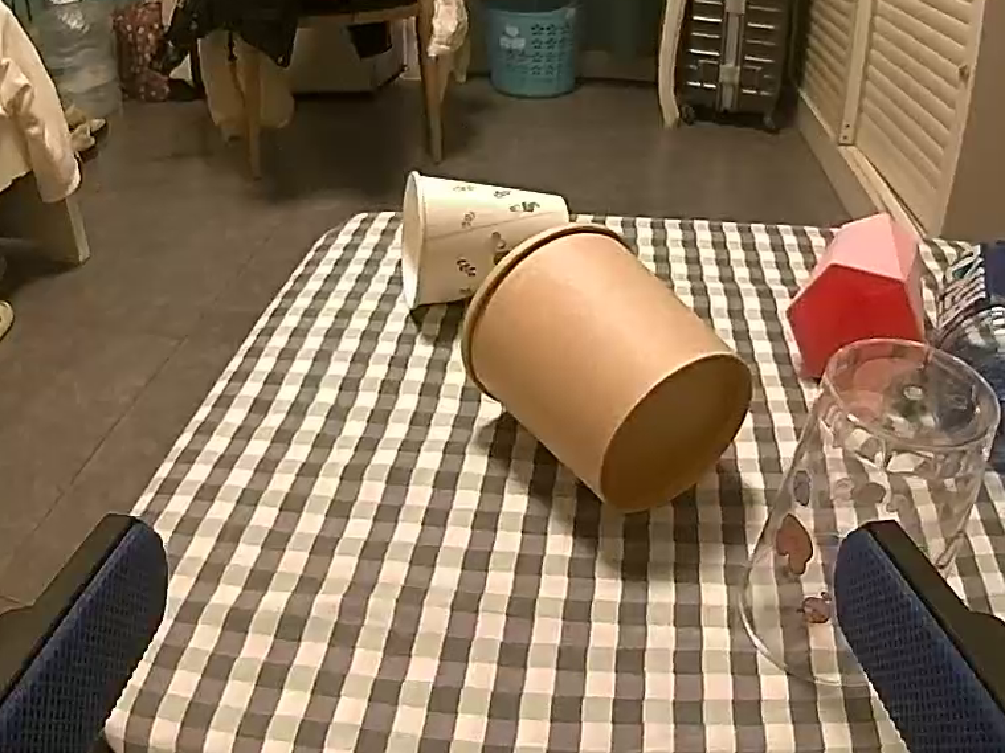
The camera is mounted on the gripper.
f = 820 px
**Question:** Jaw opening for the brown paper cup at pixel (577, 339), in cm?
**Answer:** 7.3 cm.

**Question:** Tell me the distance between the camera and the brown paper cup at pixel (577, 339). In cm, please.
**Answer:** 29.2 cm.

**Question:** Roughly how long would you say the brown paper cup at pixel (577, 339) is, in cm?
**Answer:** 11.6 cm.

